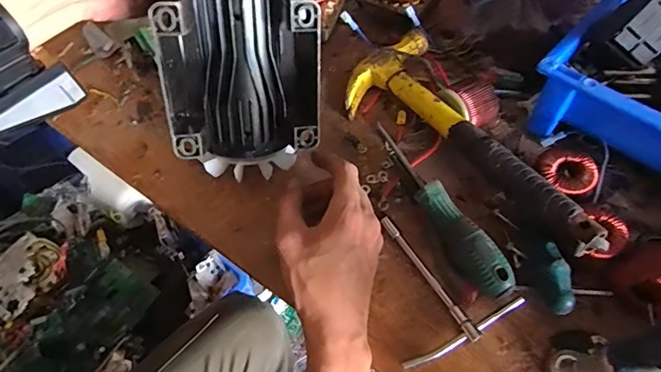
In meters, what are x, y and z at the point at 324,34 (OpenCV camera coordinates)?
(-0.007, -0.186, 0.546)

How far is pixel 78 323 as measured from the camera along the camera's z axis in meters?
0.633

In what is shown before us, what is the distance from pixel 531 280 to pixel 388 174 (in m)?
0.161

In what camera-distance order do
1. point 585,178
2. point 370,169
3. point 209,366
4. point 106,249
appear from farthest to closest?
point 106,249
point 209,366
point 370,169
point 585,178

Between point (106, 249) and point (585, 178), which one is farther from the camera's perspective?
point (106, 249)

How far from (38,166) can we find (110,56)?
0.737m

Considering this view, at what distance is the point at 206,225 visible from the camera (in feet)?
1.427

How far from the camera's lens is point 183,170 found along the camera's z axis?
0.468 meters

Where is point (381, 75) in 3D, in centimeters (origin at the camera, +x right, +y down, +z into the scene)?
(5.6, -12.1, 48.8)

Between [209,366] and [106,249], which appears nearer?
[209,366]

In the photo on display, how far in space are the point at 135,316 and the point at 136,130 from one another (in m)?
0.317

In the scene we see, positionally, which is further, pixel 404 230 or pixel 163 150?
pixel 163 150

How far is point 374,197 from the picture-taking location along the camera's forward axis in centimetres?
42.9

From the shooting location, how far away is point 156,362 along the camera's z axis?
0.519 meters

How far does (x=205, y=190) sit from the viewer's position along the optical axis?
45.6cm

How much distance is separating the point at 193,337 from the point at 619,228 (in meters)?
0.459

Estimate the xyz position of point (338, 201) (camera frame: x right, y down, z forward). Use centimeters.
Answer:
(0.6, 1.2, 34.4)

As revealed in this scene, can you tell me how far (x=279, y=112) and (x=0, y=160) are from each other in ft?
3.348

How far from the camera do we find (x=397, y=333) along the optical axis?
362mm

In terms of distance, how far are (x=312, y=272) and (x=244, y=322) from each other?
25.2cm

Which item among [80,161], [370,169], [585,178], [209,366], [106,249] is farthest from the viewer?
[80,161]

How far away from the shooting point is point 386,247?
404 mm

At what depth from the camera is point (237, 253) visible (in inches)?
16.40
